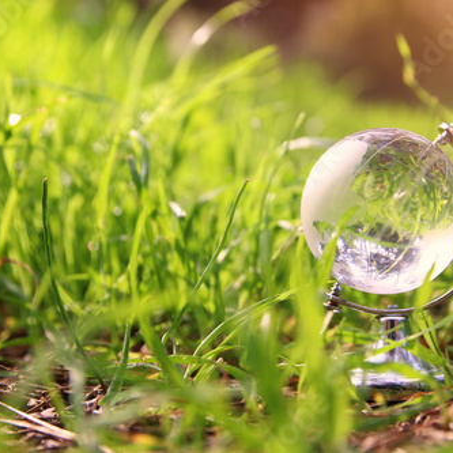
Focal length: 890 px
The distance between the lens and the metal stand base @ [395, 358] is 27.9 cm.
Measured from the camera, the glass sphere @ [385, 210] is 26.5 cm away.
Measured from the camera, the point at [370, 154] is 26.6 cm away.
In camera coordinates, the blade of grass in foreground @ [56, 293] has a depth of 26.4 cm.
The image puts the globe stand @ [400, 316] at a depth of 27.8 cm.
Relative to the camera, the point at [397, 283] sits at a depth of 27.0 cm.
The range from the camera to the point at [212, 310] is 30.7 cm.
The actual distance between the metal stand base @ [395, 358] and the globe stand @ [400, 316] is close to 1.3 cm.
